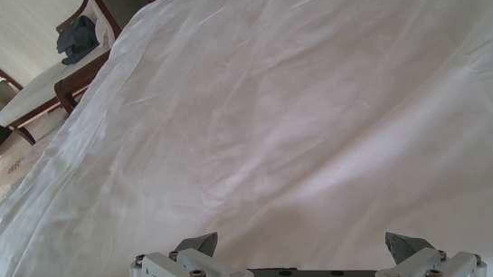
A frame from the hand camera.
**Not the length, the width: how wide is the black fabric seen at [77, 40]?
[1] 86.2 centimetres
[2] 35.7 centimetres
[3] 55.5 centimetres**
2

